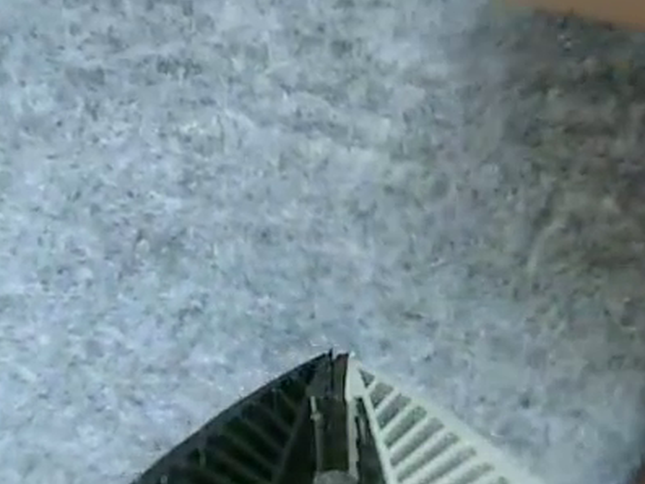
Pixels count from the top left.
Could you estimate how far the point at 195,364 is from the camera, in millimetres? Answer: Approximately 117 millimetres.
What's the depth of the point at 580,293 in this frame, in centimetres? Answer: Approximately 11.2 centimetres.
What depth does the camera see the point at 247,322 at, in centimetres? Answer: Approximately 11.6 centimetres.
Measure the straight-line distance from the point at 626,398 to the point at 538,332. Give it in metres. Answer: Approximately 0.018 metres.
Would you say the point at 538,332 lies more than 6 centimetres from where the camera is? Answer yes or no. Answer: Yes.
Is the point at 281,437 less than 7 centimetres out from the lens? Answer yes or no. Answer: No.
